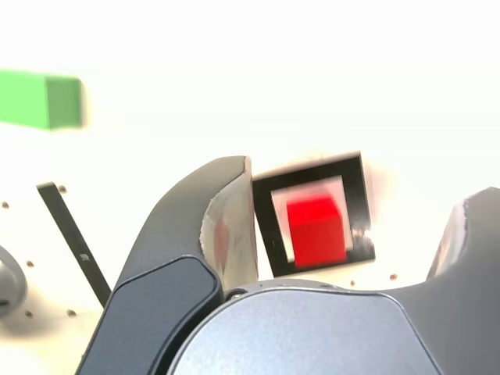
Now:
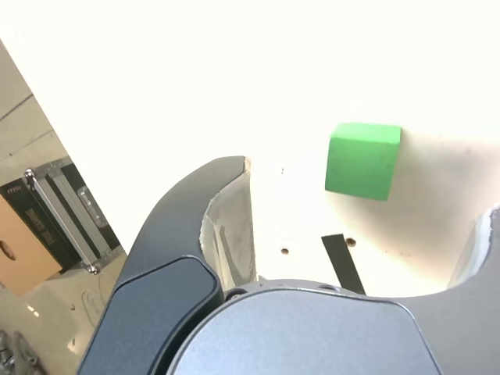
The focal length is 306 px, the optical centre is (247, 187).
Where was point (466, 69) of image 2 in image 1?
[115, 32]
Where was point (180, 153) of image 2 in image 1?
out of view
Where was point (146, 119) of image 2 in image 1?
out of view
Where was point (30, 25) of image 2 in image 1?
out of view
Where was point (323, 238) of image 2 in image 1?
[38, 188]
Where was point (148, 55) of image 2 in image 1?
out of view
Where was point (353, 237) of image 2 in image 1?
[63, 185]
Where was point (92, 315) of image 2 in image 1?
out of view
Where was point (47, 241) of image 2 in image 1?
out of view
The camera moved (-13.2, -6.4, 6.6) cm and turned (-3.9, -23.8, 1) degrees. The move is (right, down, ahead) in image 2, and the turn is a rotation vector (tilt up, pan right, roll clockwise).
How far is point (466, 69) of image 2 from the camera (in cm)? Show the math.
Match in image 1: (115, 32)
Lens distortion: small
Without the rotation = (115, 32) rotated by (3.9, 23.8, -1) degrees = (245, 21)
Shift in x = 245 - 466 = -221 px
Pixels from centre = 245 - 247 = -2 px
Depth = (focal length * move right - pixels from centre * move ahead) / shift = (306 * (-13.2) - (-2) * 6.6) / (-221) = (-4039.2 - (-13.2)) / (-221) = -4026 / (-221) = 18.2 cm
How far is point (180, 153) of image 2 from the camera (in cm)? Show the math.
Match in image 1: out of view, so can't triangulate
Estimated depth: about 29.9 cm
